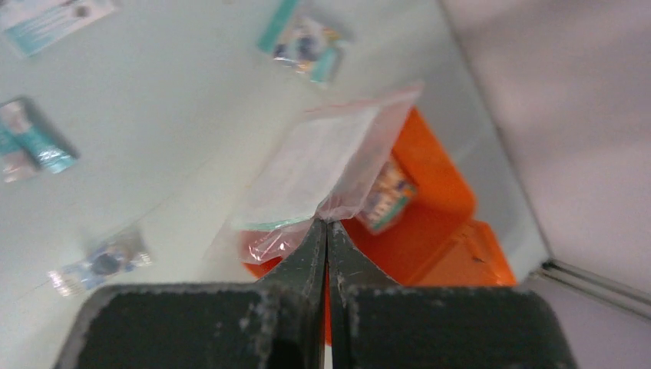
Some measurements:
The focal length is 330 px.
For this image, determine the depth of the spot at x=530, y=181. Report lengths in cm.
51.9 cm.
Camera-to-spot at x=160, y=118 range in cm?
36.4 cm from the camera.
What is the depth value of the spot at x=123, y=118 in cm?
About 35.3 cm from the camera.
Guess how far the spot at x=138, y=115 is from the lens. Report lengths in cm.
The depth is 35.7 cm.
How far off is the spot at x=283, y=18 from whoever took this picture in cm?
I'd estimate 39.0 cm.
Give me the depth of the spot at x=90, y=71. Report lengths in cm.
Close to 33.9 cm.
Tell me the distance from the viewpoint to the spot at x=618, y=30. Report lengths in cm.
I'd estimate 30.4 cm.
